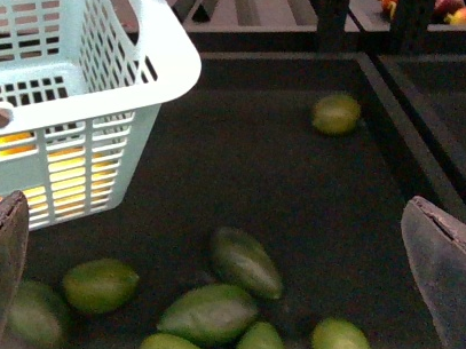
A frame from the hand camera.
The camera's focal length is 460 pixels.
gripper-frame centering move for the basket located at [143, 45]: 1.3 inches to the left, 2.3 inches down.
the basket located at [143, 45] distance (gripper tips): 9.8 inches.
